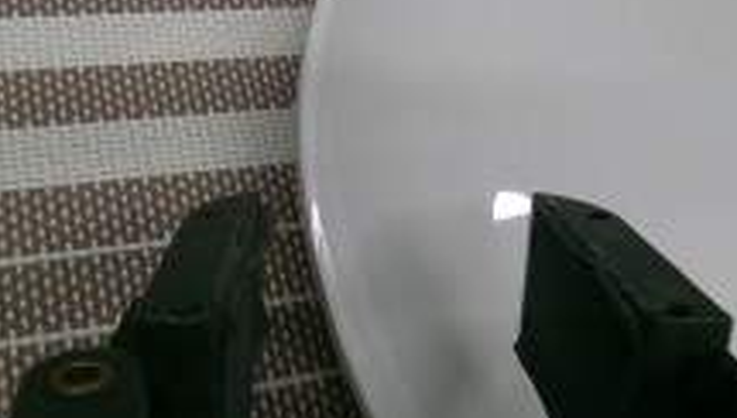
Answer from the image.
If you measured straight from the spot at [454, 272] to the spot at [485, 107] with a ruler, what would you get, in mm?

About 37 mm apart.

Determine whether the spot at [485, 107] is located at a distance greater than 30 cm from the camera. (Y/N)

N.

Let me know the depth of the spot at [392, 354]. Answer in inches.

Close to 3.8 in.

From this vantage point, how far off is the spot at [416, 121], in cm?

Estimated at 12.1 cm.

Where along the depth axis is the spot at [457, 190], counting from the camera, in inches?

About 4.7 in from the camera.

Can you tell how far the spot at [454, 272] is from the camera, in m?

That's 0.110 m.

